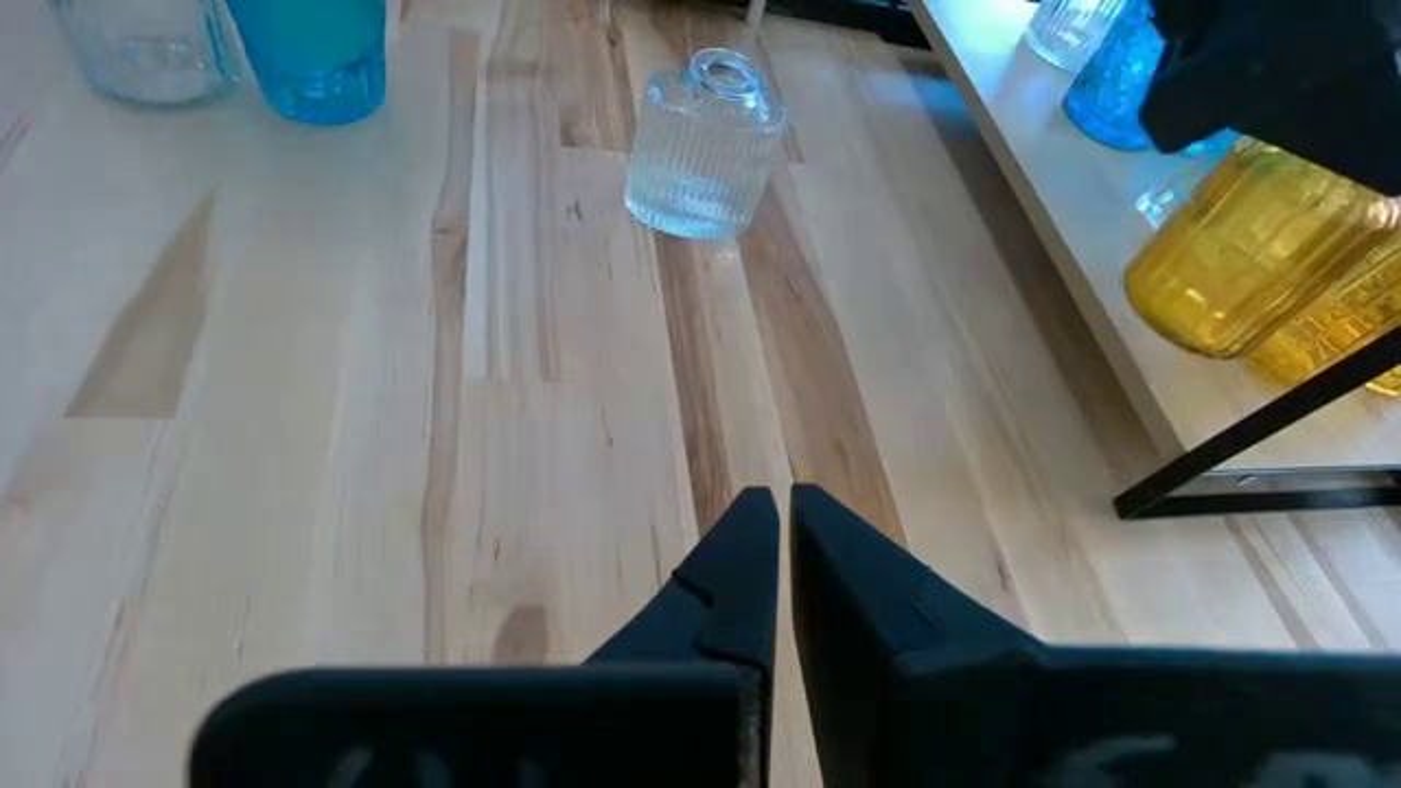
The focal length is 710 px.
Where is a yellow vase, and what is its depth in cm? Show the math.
Pixel: (1277, 226)
Endpoints: (1197, 189), (1308, 300)
Size in pixels = sqrt((1308 - 1197)^2 + (300 - 189)^2) = 157 px
Real size: about 6.4 cm
Depth = focal length * real size / size in pixels = 710 * 6.4 / 157 = 28.9 cm
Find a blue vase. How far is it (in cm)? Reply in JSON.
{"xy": [1106, 95], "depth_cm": 42.7}
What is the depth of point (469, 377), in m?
0.283
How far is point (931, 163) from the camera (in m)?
0.460
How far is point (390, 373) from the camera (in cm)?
27.5
